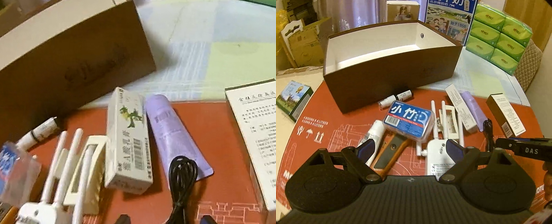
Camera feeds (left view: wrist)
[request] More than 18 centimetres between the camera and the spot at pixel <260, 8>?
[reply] yes
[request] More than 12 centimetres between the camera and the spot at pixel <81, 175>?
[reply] yes
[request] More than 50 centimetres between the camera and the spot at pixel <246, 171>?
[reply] no
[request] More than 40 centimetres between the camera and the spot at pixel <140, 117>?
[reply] no
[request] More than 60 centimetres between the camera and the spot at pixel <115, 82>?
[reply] no
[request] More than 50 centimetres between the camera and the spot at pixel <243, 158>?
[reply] no
